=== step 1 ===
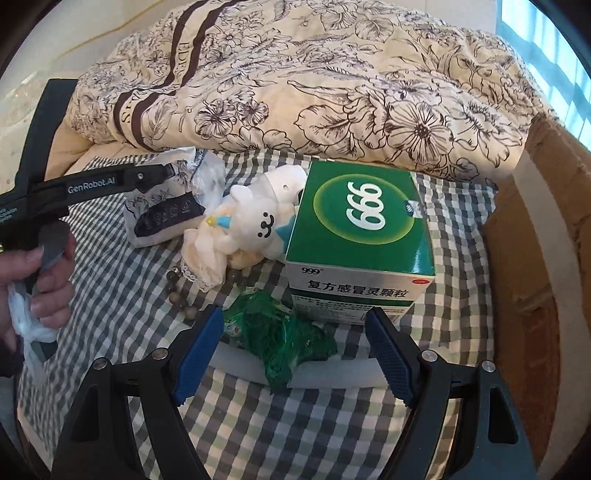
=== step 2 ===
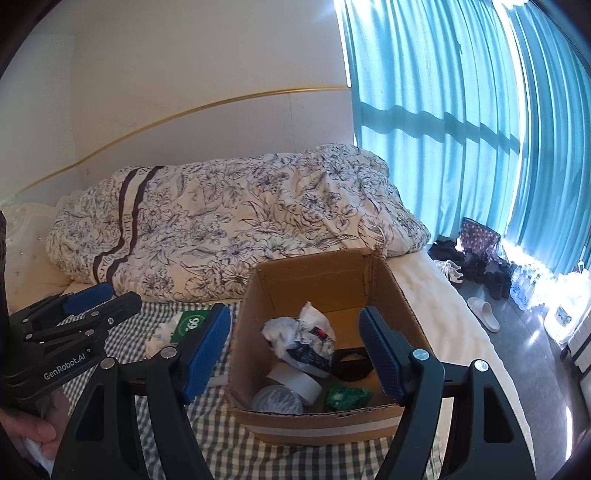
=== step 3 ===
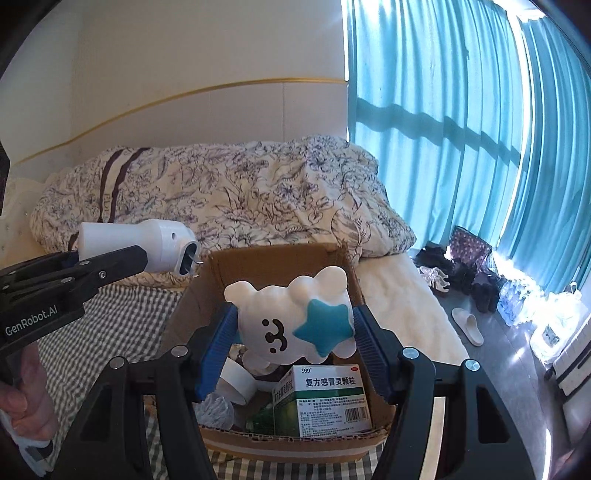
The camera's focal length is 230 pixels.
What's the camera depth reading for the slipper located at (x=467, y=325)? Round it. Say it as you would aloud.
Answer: Ninety-seven centimetres.
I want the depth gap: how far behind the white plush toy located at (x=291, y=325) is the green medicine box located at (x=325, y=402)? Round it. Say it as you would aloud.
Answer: Seven centimetres.
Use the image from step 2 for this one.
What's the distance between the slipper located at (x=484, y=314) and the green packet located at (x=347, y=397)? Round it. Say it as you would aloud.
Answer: One hundred twenty-two centimetres.
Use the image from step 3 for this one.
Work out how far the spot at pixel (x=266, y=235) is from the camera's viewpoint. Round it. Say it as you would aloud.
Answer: Fifty-one centimetres.
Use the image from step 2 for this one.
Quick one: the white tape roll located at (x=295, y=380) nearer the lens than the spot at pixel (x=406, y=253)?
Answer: Yes.
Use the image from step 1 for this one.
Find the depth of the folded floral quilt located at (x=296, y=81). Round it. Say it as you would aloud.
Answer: Twenty-five centimetres.
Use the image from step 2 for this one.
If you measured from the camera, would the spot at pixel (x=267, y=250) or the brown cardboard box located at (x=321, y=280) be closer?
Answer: The brown cardboard box located at (x=321, y=280).
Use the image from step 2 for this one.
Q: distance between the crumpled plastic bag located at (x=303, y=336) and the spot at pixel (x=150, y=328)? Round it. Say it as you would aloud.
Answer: Forty-five centimetres.
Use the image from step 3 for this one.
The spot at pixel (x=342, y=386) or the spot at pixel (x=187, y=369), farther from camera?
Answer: The spot at pixel (x=342, y=386).
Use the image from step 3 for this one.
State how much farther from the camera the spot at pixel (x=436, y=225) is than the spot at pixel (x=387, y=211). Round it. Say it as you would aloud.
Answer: Eighty-three centimetres.
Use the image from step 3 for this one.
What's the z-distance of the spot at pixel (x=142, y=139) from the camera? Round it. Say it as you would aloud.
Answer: One hundred five centimetres.
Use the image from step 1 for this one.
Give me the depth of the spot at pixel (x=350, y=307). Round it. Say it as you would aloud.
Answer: Thirteen centimetres.
